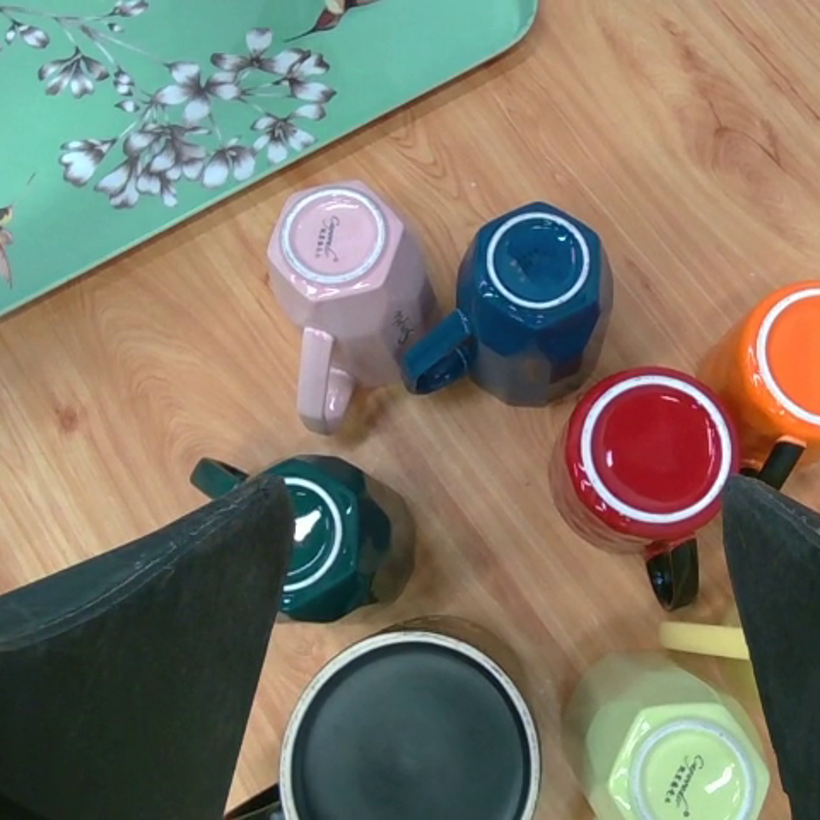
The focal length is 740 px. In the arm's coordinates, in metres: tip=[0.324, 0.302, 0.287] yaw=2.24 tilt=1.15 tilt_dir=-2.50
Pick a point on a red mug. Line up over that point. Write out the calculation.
Red mug: at (646, 453)
Spot straight below the gripper: (484, 570)
Gap right in the picture ≈ 0.074 m
Gap up in the picture ≈ 0.047 m
Picture right, in the arm's axes = (cos(yaw), sin(yaw)) = (cos(2.24), sin(2.24)) = (-0.620, 0.784)
Picture up, in the arm's axes = (-sin(yaw), cos(yaw)) = (-0.784, -0.620)
Move = gap right × picture right + gap up × picture up = 0.074 × (-0.620, 0.784) + 0.047 × (-0.784, -0.620) = (-0.083, 0.029) m
Target = tip + move = (0.324, 0.302) + (-0.083, 0.029) = (0.241, 0.331) m
Distance to move = √((-0.083)² + 0.029²) = 0.088 m
Lined up before the move (within 0.02 m)? 0.088 ≥ 0.02, so no
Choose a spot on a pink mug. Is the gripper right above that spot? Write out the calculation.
Pink mug: at (344, 255)
Spot straight below the gripper: (484, 570)
Gap right in the picture ≈ -0.064 m
Gap up in the picture ≈ 0.133 m
Picture right, in the arm's axes = (cos(yaw), sin(yaw)) = (cos(2.24), sin(2.24)) = (-0.620, 0.784)
Picture up, in the arm's axes = (-sin(yaw), cos(yaw)) = (-0.784, -0.620)
Move = gap right × picture right + gap up × picture up = -0.064 × (-0.620, 0.784) + 0.133 × (-0.784, -0.620) = (-0.065, -0.133) m
Target = tip + move = (0.324, 0.302) + (-0.065, -0.133) = (0.259, 0.169) m
Distance to move = √((-0.065)² + (-0.133)²) = 0.148 m
Lined up (within 0.02 m)? 0.148 ≥ 0.02, so no
